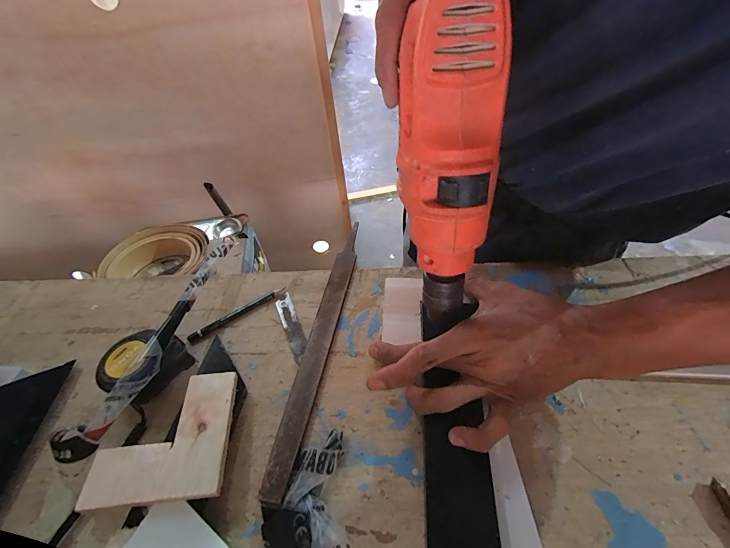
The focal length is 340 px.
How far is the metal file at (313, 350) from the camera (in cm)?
34.0
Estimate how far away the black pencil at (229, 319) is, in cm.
36.4
